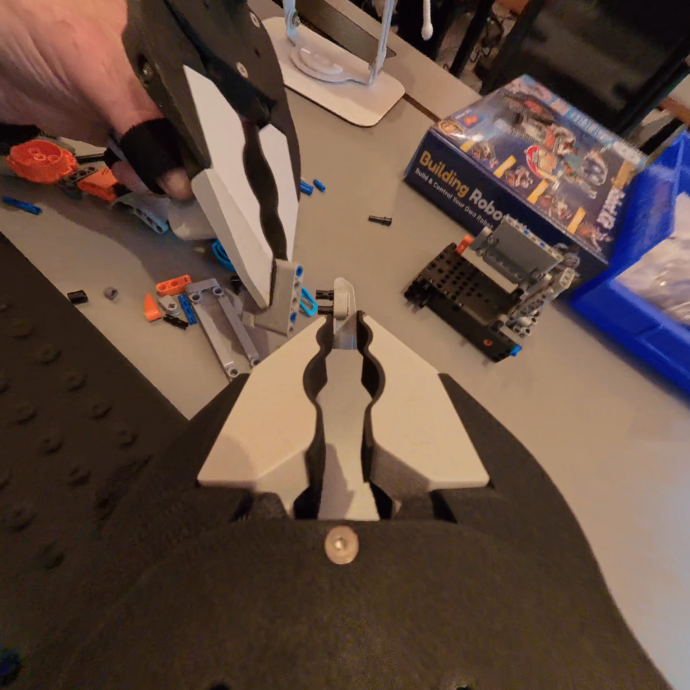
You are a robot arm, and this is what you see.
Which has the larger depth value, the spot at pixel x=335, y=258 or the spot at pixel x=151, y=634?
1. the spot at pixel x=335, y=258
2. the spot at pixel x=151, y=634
1
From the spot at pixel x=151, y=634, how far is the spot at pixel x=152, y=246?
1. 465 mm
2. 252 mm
2
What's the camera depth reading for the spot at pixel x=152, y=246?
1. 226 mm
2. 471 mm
1
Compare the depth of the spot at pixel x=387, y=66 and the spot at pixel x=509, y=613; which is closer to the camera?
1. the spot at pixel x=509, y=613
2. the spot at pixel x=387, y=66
1
